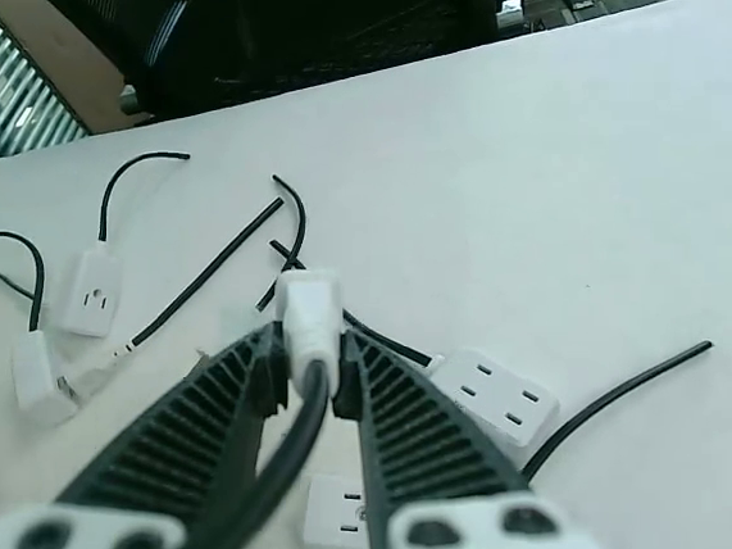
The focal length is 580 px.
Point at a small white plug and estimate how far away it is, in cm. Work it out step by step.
Pixel: (89, 299)
Endpoints: (78, 332), (105, 244)
Span in pixels = sqrt((105 - 78)^2 + (332 - 244)^2) = 92 px
True span: about 5.4 cm
Depth = focal length * true span / span in pixels = 580 * 5.4 / 92 = 34.0 cm
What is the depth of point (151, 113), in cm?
77.3
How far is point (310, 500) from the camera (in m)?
0.230
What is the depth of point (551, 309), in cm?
27.7
